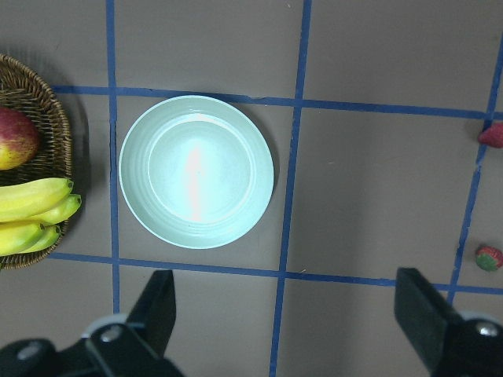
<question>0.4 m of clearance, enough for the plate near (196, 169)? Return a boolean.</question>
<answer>True</answer>
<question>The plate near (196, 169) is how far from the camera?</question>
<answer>0.484 m or so.</answer>
